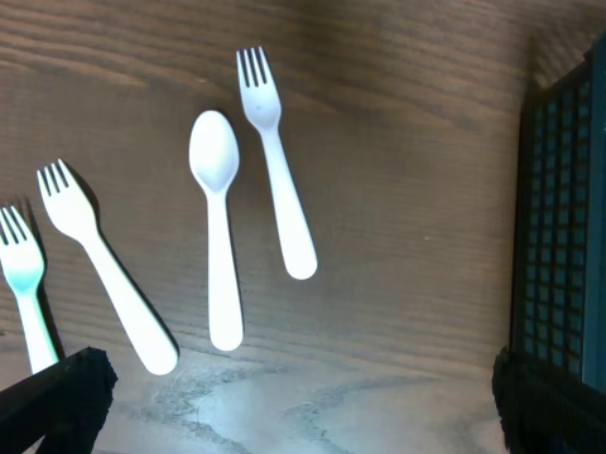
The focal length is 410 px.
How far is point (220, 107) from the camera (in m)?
0.286
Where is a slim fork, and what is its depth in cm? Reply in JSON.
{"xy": [258, 86], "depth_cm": 28.3}
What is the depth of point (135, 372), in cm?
27.5
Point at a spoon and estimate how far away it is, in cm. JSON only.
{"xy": [212, 143], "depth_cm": 27.6}
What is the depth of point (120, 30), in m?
0.282
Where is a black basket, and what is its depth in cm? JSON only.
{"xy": [582, 322], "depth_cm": 21.2}
